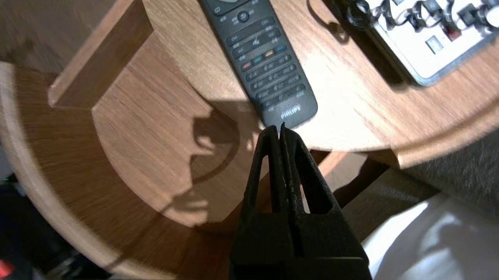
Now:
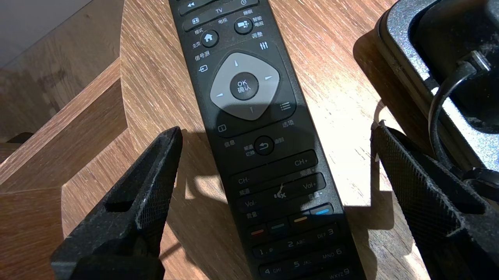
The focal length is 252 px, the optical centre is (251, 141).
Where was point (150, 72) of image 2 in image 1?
out of view
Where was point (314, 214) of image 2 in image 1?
[276, 50]
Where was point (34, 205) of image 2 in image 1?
[78, 120]
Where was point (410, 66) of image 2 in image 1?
out of view
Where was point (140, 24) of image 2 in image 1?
out of view
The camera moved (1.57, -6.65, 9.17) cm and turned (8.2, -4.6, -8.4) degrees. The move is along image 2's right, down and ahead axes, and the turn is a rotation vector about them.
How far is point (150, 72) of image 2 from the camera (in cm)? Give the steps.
Same point in image 1: out of view, so can't triangulate
Depth by eye ≈ 13.3 cm
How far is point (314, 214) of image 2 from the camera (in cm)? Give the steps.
Same point in image 1: (276, 50)
Lens distortion: small
With the camera's turn undone = (276, 50) rotated by (-8.2, 4.6, 8.4) degrees = (305, 94)
Disparity in y = 94 − 214 = -120 px
Pixels from centre = 94 − 141 = -47 px
Depth = (focal length × move down − pixels from centre × move ahead) / disparity = (252 × (-6.65) − (-47) × 9.17) / (-120) = (-1675.8 − (-430.99)) / (-120) = -1244.81 / (-120) = 10.4 cm
